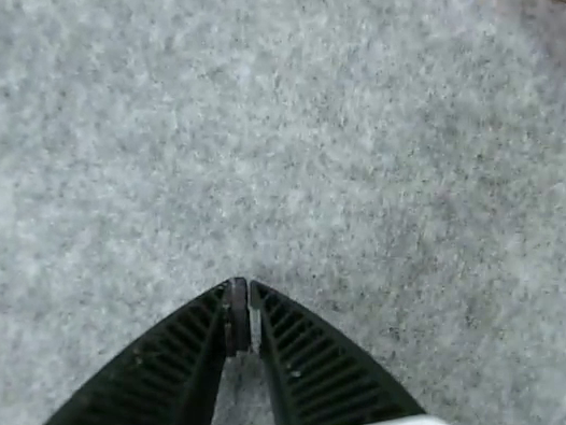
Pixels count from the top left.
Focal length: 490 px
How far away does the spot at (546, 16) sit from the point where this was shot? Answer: Around 5.7 inches
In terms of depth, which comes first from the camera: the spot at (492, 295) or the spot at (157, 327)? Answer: The spot at (157, 327)
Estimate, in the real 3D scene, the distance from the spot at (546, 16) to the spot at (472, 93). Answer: Around 1.3 inches
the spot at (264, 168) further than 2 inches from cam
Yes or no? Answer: Yes
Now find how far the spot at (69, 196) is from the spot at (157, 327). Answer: Around 1.9 inches
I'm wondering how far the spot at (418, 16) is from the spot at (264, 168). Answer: Around 2.4 inches
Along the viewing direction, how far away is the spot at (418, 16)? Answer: Around 5.5 inches
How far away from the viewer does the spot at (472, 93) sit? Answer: Around 5.5 inches
